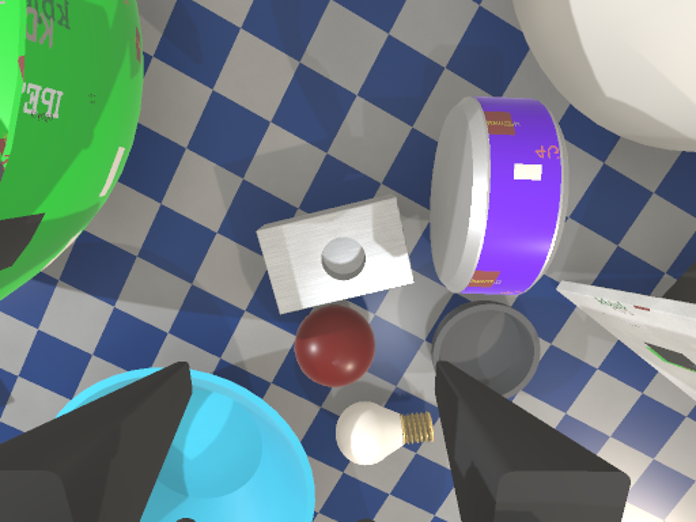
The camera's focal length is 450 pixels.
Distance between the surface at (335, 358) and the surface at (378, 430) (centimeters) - 5.5cm
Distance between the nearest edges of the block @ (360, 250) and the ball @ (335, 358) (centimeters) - 0.3cm
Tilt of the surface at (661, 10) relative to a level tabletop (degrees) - 88°
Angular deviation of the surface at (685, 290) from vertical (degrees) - 0°
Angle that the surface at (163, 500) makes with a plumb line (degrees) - 39°
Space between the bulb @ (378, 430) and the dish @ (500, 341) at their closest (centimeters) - 1.7cm
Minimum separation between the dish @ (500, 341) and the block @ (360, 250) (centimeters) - 3.0cm
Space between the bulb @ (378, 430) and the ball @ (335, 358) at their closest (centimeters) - 1.9cm
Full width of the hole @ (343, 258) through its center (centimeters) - 2.2cm
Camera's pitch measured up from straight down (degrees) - 12°
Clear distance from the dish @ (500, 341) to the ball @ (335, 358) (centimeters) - 3.2cm
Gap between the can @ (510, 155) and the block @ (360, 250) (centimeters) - 1.1cm
